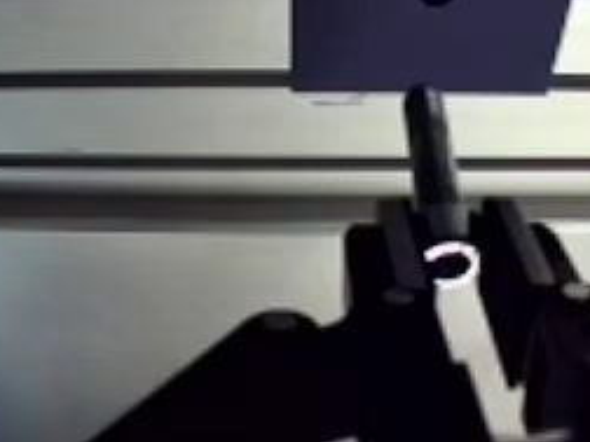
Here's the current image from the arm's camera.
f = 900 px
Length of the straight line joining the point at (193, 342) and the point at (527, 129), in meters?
0.222 m
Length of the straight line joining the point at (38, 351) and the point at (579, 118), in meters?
0.323 m
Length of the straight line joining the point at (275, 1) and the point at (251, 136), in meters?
0.072 m
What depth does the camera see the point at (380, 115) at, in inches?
14.2 in
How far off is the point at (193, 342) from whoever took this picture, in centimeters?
48.8 cm
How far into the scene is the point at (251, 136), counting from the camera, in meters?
0.370 m
